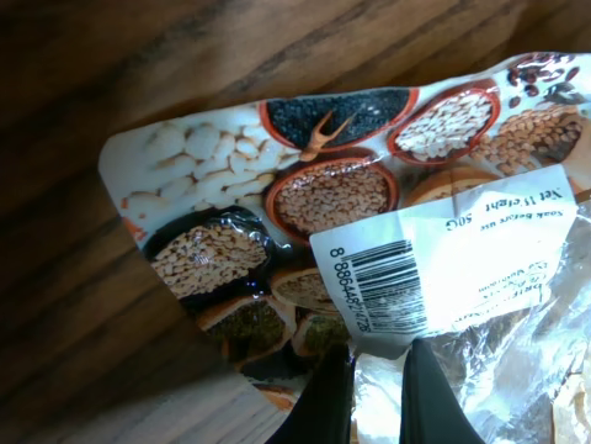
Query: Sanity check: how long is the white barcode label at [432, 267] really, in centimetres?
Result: around 5.5cm
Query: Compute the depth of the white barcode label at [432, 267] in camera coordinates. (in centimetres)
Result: around 8.1cm
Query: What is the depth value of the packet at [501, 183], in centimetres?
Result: around 8.0cm
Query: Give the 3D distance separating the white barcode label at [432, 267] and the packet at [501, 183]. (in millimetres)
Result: around 22mm
